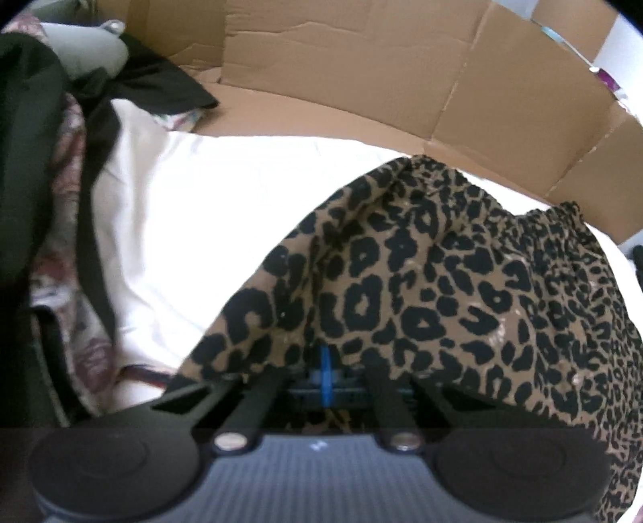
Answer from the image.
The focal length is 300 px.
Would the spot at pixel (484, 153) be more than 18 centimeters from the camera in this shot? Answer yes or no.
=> Yes.
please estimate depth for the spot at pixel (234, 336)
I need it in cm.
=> 11.8 centimeters.
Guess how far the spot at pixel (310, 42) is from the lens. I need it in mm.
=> 251 millimeters.
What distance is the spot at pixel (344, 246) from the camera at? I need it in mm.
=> 194 millimeters.
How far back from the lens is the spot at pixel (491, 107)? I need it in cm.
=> 26.0 centimeters.
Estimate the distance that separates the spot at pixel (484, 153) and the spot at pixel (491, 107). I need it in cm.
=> 6.5 centimeters.
